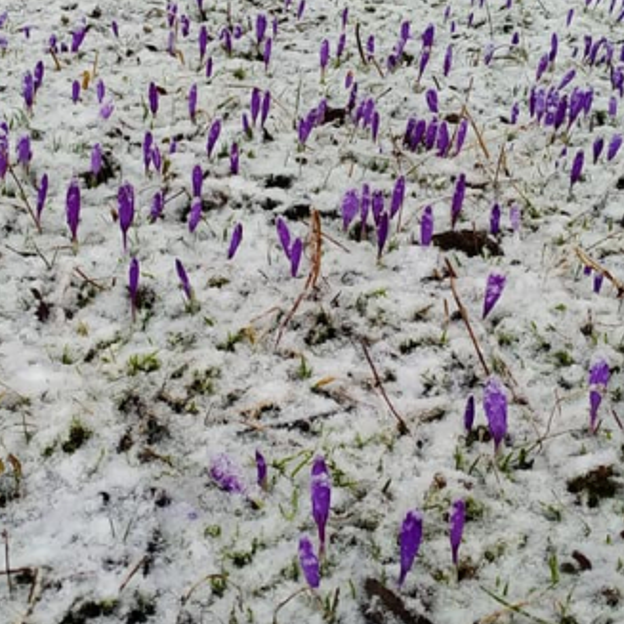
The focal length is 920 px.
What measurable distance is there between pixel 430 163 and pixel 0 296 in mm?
1676

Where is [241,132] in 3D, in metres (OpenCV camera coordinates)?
(-0.28, -0.70, 3.55)

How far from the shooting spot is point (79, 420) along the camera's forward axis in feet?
6.86

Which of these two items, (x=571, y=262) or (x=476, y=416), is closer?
(x=476, y=416)

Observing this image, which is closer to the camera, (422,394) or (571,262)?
(422,394)

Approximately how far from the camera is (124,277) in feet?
8.53

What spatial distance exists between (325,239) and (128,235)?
0.61 metres

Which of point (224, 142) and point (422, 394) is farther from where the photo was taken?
point (224, 142)

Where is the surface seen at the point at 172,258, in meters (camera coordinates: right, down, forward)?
(-0.42, -0.16, 2.73)

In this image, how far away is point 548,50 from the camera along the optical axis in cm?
480

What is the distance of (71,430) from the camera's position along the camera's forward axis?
2063 mm

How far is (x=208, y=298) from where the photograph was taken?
2555 mm

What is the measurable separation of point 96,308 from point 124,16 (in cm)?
274

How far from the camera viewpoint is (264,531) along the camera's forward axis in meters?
1.87

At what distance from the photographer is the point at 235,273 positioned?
8.73ft

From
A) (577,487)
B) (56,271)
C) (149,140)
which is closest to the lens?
(577,487)

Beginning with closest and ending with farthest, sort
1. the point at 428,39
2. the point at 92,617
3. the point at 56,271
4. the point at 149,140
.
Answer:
the point at 92,617 < the point at 56,271 < the point at 149,140 < the point at 428,39

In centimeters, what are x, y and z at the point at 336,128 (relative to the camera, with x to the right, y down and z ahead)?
(10, -73, 366)

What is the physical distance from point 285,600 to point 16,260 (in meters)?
1.42

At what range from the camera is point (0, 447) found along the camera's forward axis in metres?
1.99

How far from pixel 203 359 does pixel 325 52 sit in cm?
228

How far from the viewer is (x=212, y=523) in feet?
6.15

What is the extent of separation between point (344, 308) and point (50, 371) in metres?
0.81
